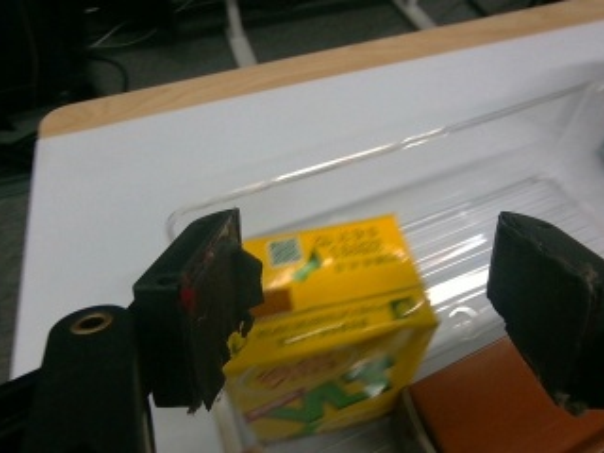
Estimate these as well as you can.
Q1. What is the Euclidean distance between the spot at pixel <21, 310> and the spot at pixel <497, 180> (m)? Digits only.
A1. 0.323

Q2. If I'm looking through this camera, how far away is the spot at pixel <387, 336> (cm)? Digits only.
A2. 11.4

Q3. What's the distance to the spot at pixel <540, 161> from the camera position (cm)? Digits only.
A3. 30.2

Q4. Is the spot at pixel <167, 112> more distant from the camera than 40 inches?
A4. Nope

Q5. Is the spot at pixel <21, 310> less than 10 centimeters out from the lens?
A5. Nope

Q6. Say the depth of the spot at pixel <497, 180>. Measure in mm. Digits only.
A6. 293

